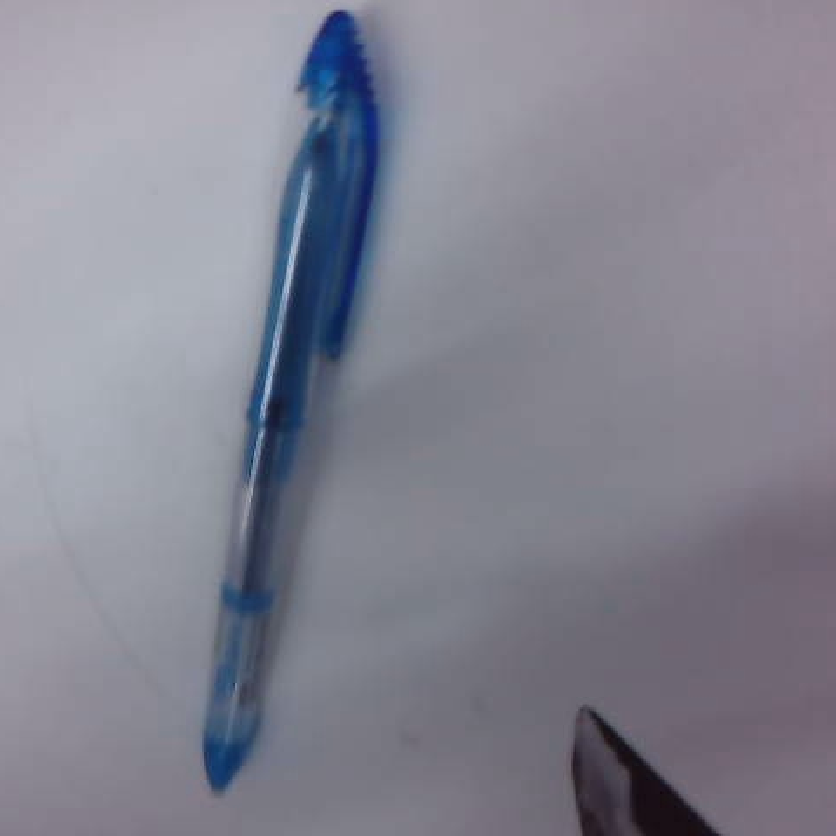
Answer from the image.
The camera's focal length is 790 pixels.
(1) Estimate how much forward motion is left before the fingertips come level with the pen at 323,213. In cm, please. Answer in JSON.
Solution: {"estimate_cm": 7.2}
